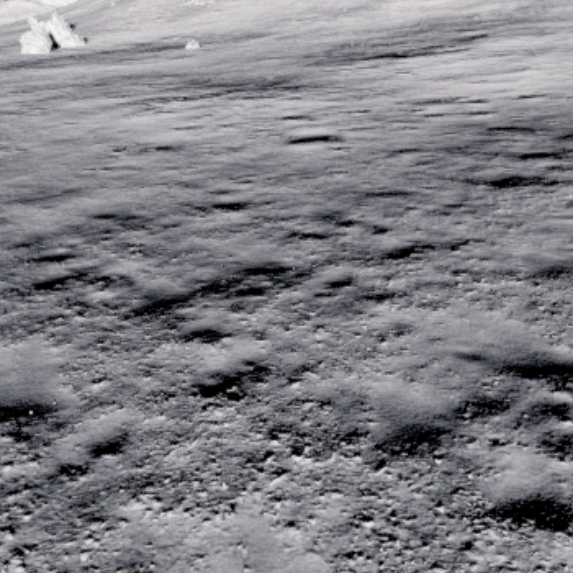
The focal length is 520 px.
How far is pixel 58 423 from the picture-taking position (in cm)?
562

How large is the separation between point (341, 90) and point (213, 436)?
19118 millimetres

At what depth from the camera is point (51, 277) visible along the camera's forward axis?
864cm

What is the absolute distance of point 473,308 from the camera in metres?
7.22

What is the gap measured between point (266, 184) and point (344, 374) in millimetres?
7101

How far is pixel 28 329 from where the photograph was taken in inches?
286

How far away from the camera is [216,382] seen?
6112 millimetres

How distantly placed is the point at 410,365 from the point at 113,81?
93.8 ft

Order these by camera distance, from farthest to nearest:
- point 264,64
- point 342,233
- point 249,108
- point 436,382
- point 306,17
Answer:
point 306,17 → point 264,64 → point 249,108 → point 342,233 → point 436,382

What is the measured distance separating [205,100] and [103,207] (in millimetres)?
12105

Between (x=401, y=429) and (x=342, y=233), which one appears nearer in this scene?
(x=401, y=429)

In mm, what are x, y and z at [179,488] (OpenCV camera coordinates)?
(-996, 1829, 4841)

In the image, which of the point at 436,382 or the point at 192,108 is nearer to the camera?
the point at 436,382

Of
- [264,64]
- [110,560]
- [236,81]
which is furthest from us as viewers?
[264,64]

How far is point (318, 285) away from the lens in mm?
7951

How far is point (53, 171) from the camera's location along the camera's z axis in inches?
569

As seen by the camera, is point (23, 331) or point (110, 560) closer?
point (110, 560)

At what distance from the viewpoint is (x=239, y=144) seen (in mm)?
15547

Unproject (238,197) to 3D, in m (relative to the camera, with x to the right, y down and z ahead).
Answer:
(-1.11, -2.03, 11.59)

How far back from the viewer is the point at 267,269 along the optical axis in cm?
850

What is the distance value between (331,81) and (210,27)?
1245 inches

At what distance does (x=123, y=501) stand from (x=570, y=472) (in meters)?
3.95

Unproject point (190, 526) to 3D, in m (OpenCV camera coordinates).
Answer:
(-0.83, 2.01, 4.51)
